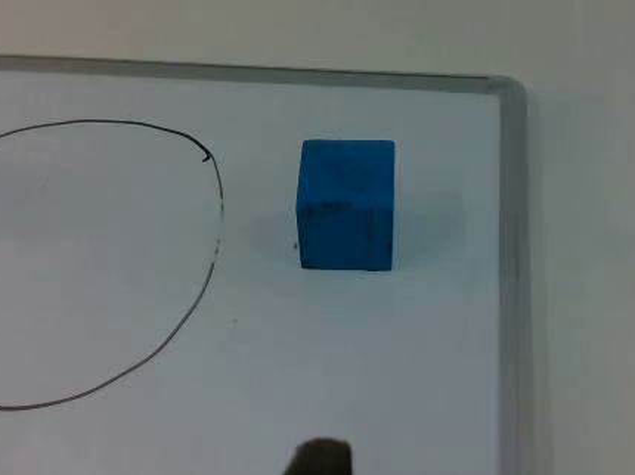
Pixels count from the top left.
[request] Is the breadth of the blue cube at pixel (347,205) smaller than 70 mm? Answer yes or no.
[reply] Yes.
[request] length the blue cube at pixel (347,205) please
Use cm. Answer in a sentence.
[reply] End to end, the blue cube at pixel (347,205) spans about 6.7 cm.
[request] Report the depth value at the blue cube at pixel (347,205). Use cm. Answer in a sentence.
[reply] The z-distance from the camera to the blue cube at pixel (347,205) is 43.8 cm.
